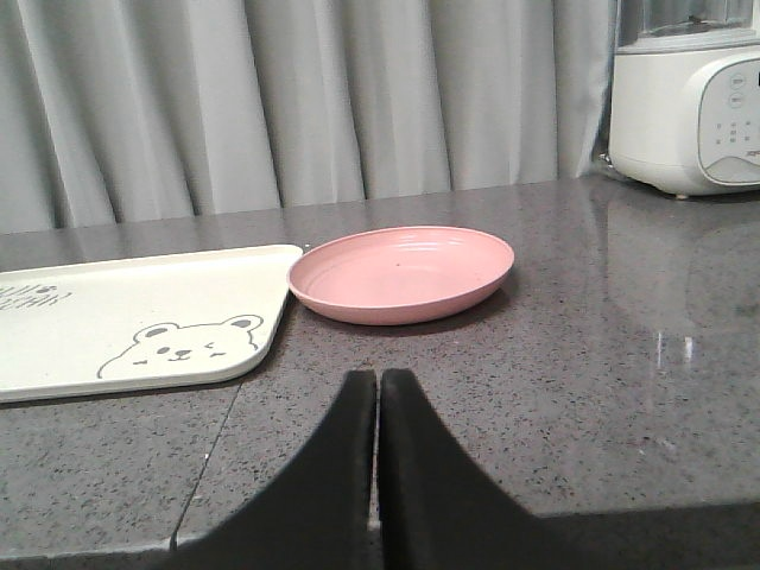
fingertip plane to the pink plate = 40.7cm
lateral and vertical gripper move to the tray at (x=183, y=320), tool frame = left 16.4cm, down 15.1cm
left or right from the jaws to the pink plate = right
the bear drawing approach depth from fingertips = 30.0cm
